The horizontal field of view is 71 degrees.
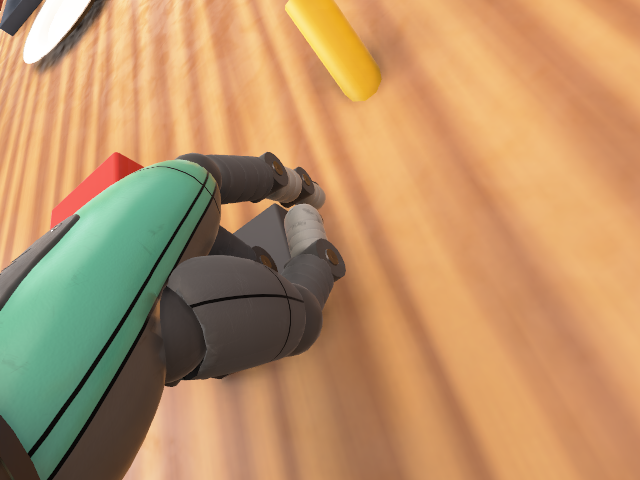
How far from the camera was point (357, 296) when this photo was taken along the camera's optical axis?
23.9cm

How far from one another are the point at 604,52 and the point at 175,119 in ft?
1.13

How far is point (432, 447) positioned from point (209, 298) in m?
0.14

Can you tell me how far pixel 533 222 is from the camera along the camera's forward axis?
201mm

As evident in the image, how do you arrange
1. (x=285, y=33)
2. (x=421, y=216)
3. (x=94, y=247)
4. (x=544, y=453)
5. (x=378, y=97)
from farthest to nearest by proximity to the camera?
(x=285, y=33), (x=378, y=97), (x=421, y=216), (x=544, y=453), (x=94, y=247)

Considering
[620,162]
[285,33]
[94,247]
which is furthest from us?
[285,33]

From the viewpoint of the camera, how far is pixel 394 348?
0.22 meters

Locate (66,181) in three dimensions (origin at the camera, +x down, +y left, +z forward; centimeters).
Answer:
(-6.8, 29.3, 51.9)

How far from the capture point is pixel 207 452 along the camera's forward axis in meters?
0.26

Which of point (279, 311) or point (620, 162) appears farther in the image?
point (620, 162)

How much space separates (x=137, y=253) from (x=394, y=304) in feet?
0.50

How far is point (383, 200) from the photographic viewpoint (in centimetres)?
25.2

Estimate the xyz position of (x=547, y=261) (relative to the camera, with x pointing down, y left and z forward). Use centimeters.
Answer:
(0.9, -9.7, 19.1)

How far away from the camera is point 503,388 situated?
0.18 metres

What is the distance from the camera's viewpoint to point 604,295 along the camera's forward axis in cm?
17.5

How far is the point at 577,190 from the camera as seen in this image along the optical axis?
0.20 metres

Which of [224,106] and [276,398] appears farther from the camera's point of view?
[224,106]

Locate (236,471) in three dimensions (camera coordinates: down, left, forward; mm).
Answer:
(124, 45, 242)

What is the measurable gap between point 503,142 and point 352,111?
10.5cm

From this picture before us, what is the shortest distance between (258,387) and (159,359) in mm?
177

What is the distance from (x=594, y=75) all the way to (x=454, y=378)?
0.15 metres

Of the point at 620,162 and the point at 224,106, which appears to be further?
the point at 224,106

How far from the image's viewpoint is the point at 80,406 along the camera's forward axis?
0.07 m
